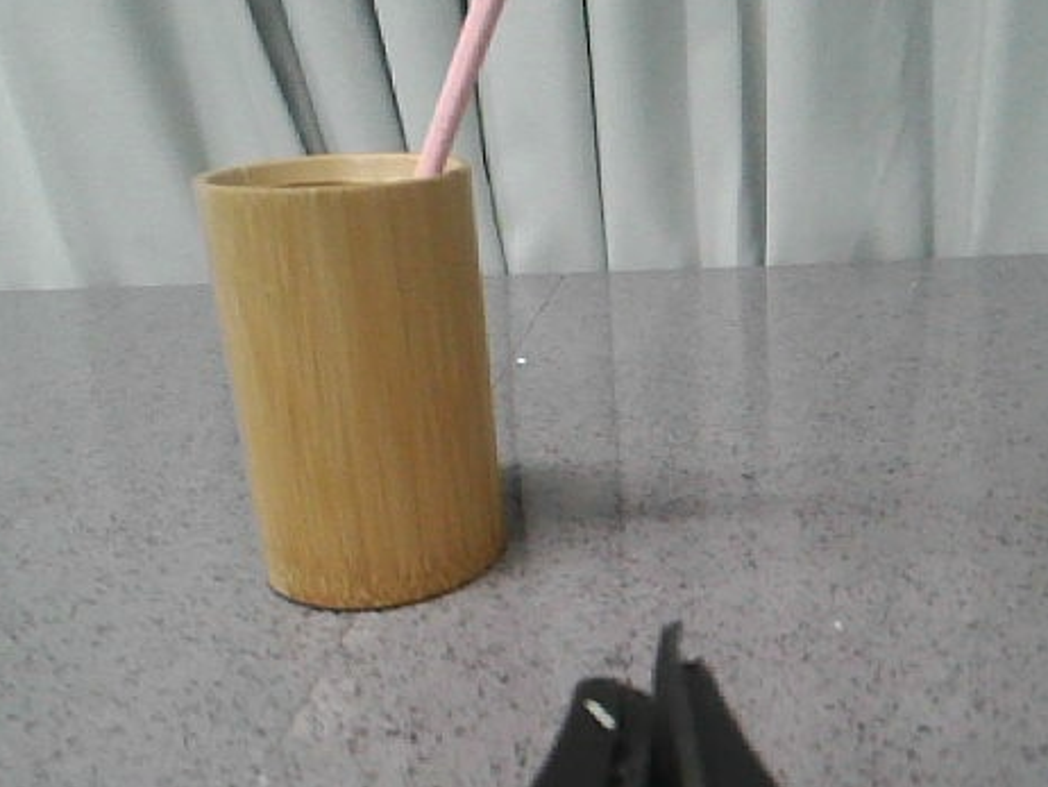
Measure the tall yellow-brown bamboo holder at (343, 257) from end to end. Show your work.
Physical size ≈ 15.0 cm
Endpoints: (328, 154), (387, 604)
Apparent size = √((387 - 328)² + (604 - 154)²) = 454 px
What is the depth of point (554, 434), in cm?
48.9
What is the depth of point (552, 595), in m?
0.355
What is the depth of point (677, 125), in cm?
73.3
